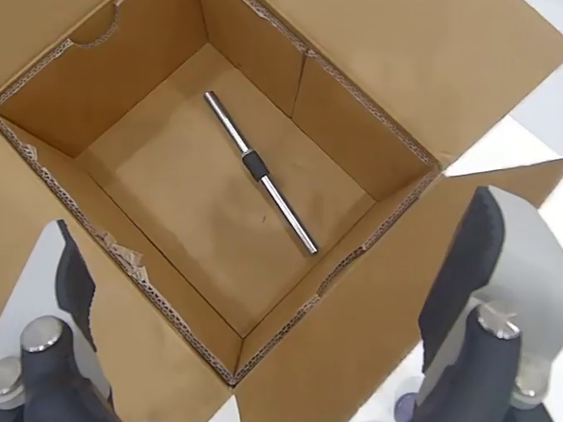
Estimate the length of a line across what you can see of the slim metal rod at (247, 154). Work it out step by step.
Real size ≈ 22.5 cm
Opposite edges: (204, 94), (317, 252)
Size in the image = √((317 − 204)² + (252 − 94)²) = 194 px
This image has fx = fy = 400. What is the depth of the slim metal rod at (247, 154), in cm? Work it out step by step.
Distance from the camera = focal length × real size ÷ size in the image = 400 × 22.5 ÷ 194 = 46.4 cm
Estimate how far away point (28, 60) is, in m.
0.325
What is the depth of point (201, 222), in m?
0.455
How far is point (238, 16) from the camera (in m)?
0.383
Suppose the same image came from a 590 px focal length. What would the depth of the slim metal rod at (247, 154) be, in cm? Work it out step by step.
Distance from the camera = focal length × real size ÷ size in the image = 590 × 22.5 ÷ 194 = 68.4 cm
